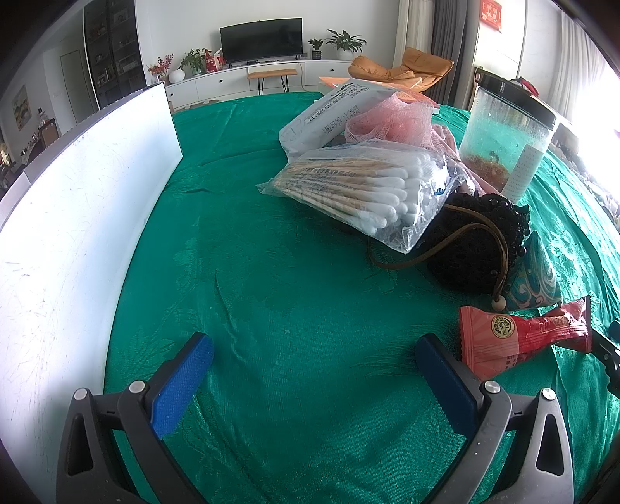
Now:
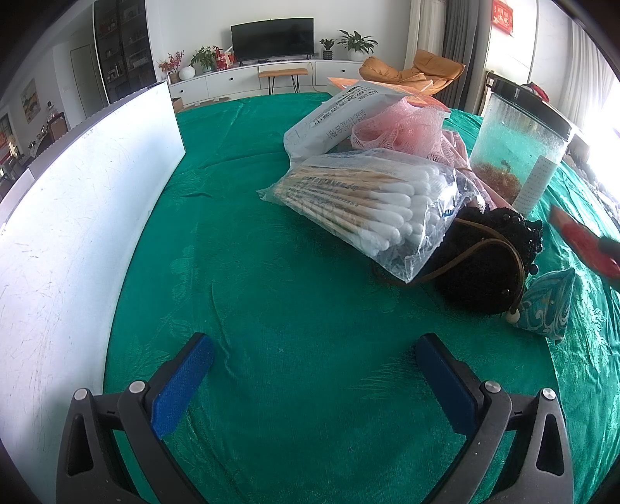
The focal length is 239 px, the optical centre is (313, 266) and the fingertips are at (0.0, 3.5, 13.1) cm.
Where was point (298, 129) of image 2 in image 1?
[294, 126]
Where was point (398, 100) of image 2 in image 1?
[389, 96]
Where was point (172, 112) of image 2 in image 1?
[168, 113]
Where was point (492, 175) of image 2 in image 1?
[480, 165]
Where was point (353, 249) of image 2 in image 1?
[352, 232]
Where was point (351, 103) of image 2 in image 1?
[344, 99]
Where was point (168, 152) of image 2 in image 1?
[166, 153]
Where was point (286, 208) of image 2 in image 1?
[286, 199]
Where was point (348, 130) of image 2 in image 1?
[342, 125]
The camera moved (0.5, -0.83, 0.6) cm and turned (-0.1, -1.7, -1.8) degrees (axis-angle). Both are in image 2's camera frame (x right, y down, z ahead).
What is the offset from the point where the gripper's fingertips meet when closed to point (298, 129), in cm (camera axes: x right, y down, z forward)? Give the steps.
In image 1: (294, 126)
Lens distortion: too large to triangulate
Depth by eye ≈ 20.3 cm
Right of the camera ≈ -1.4 cm
Down from the camera ≈ -13.2 cm
Offset = (right, down, depth) - fingertips = (-1.4, -13.2, 20.3) - (0.0, 3.5, 13.1) = (-1.4, -16.7, 7.2) cm
Is that point where the fingertips would close? no
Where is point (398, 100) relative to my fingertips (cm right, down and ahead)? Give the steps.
In image 1: (389, 96)
Lens distortion: too large to triangulate
Depth by eye ≈ 14.6 cm
Right of the camera ≈ 6.7 cm
Down from the camera ≈ -13.1 cm
Offset = (right, down, depth) - fingertips = (6.7, -13.1, 14.6) - (0.0, 3.5, 13.1) = (6.7, -16.6, 1.5) cm
Is that point where the fingertips would close? no
